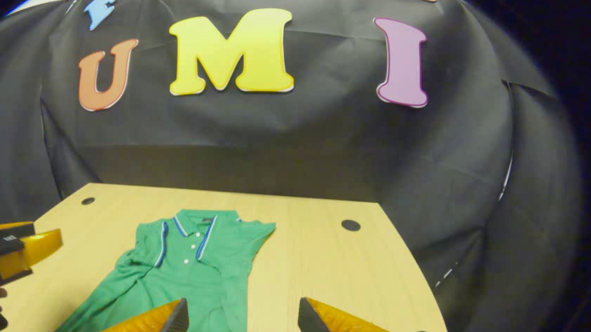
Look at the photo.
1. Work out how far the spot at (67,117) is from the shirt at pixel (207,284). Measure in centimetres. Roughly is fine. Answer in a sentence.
From the spot at (67,117) to the shirt at pixel (207,284) it is 90 cm.
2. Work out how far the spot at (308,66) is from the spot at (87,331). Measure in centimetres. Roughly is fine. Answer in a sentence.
From the spot at (308,66) to the spot at (87,331) it is 79 cm.
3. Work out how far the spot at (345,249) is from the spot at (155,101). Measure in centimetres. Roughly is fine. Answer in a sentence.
From the spot at (345,249) to the spot at (155,101) it is 69 cm.
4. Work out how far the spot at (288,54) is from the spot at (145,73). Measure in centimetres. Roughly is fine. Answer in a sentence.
From the spot at (288,54) to the spot at (145,73) it is 43 cm.
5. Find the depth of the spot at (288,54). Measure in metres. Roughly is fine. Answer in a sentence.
In this image, the depth of the spot at (288,54) is roughly 0.53 m.
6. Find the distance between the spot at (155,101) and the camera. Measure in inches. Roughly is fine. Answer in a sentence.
The distance between the lens and the spot at (155,101) is 22 in.
